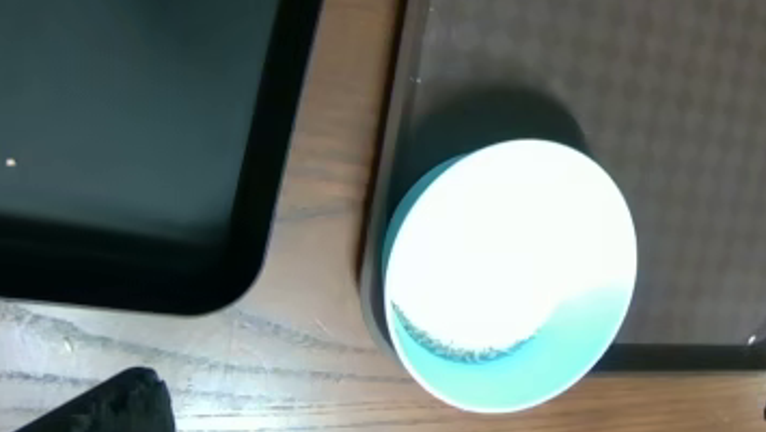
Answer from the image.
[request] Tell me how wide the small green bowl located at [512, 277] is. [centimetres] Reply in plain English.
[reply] 11.6 cm or so.
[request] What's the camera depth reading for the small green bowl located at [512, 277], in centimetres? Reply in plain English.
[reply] Approximately 33.7 cm.
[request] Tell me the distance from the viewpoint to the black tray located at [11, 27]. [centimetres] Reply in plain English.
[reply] Maybe 25.2 cm.
